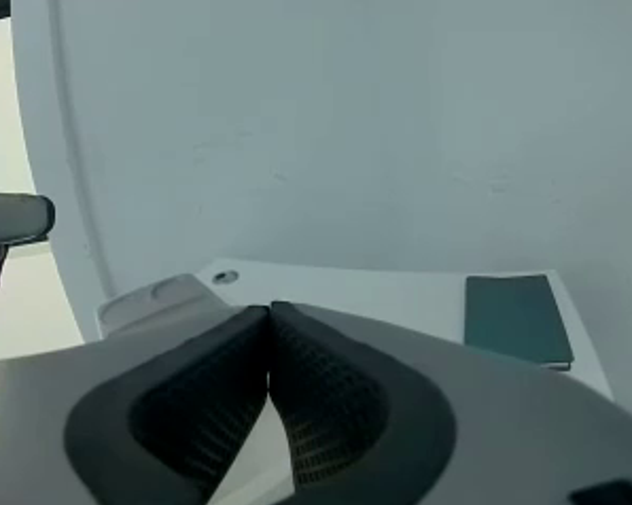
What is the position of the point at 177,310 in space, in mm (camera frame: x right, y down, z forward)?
(-230, 108, 532)

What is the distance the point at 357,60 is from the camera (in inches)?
33.89

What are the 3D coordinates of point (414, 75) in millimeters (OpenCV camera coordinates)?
(287, -468, 777)

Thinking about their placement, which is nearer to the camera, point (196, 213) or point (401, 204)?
point (196, 213)

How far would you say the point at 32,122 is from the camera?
555 mm

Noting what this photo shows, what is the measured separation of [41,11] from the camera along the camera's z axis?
0.454 metres

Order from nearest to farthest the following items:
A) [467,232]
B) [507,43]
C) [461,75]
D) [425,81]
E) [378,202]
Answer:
[507,43] < [461,75] < [425,81] < [467,232] < [378,202]

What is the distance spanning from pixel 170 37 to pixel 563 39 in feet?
2.889

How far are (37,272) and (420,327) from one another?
1.252 metres

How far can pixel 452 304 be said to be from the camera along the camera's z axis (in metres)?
0.587

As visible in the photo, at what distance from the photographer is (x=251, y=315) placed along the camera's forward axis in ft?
0.379

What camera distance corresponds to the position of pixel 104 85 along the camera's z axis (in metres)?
0.620

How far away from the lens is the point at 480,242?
79.9 cm

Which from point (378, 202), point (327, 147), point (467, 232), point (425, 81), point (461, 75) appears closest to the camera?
point (461, 75)

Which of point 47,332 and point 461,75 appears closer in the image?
point 461,75

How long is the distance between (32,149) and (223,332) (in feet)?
2.771

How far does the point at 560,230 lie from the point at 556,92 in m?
0.266

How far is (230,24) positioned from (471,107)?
66.2 cm

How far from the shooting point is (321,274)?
0.756 meters

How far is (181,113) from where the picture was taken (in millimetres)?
723

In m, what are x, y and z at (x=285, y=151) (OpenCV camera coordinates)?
(-0.085, -0.281, 0.873)

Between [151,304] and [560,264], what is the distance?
787 millimetres

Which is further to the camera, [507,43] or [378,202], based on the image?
[378,202]
